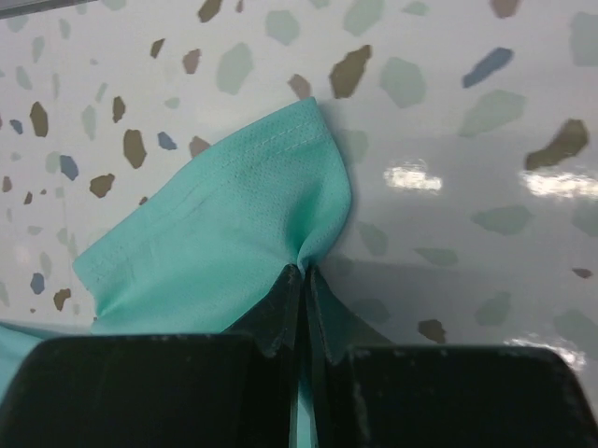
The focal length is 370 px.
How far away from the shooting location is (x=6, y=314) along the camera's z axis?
243mm

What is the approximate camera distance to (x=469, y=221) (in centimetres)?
12.8

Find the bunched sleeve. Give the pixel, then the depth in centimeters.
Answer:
(234, 215), 15.5 centimeters

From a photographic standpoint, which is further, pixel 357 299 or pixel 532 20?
pixel 357 299

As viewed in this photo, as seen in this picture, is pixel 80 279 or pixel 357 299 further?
pixel 80 279

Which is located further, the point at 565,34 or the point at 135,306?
the point at 135,306

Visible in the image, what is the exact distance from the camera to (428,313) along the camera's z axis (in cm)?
13.8

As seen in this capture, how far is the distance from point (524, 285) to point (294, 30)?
0.12 meters

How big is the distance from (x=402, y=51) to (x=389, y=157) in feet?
0.12

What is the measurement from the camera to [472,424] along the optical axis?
0.095ft

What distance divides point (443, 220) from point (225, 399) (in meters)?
0.12

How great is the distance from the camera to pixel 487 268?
128mm

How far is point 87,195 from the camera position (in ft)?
0.65

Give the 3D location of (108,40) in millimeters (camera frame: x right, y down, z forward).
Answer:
(-95, -91, 175)

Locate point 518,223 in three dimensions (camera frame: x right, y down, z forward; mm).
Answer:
(71, -2, 122)

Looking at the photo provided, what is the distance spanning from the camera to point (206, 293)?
0.17 m

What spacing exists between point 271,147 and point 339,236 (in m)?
0.04

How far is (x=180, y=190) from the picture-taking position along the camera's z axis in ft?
0.54
